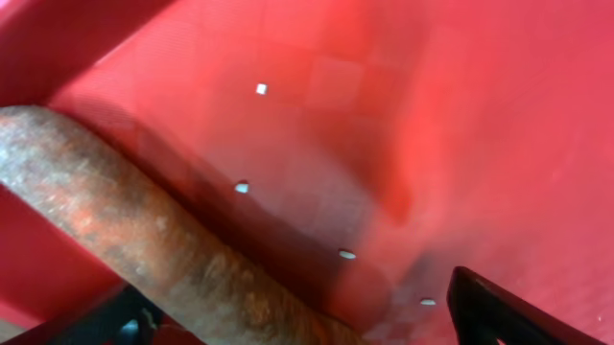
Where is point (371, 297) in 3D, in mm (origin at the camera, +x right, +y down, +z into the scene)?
(25, 48, 121)

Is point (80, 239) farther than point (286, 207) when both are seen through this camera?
No

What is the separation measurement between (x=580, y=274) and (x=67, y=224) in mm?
196

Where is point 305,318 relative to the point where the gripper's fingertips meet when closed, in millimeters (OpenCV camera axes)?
(0, 11, 1)

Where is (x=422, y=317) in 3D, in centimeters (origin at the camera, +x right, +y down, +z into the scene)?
(5.1, 6.4, 13.6)

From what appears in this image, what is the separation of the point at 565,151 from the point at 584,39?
0.119ft

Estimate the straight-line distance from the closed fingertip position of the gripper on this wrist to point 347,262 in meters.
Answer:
0.019

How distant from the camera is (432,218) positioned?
0.342 feet

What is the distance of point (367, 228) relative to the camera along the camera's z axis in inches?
3.97

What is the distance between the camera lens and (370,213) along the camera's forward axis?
0.098m

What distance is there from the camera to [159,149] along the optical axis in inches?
2.88

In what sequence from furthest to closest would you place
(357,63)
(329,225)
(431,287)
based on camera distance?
(431,287) → (329,225) → (357,63)

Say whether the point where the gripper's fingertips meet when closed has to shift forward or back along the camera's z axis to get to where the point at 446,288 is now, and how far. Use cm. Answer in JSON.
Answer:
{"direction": "forward", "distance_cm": 3.2}

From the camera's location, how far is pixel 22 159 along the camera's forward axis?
56 millimetres

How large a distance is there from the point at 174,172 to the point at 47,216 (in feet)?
0.085

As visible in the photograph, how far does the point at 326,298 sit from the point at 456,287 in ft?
0.150

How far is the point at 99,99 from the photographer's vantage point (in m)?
0.065

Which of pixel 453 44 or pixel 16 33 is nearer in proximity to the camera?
pixel 16 33

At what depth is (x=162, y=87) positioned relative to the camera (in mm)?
67

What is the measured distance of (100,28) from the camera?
56mm

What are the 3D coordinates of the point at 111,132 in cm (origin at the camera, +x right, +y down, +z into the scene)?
(-4.4, -0.9, 6.9)

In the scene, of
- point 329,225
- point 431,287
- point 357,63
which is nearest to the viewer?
point 357,63

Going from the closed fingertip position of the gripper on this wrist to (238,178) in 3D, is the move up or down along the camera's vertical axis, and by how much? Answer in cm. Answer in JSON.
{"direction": "up", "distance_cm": 3.2}

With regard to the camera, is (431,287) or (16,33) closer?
(16,33)

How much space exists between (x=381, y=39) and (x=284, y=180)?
42mm

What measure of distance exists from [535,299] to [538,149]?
0.091 meters

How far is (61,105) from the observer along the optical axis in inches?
2.55
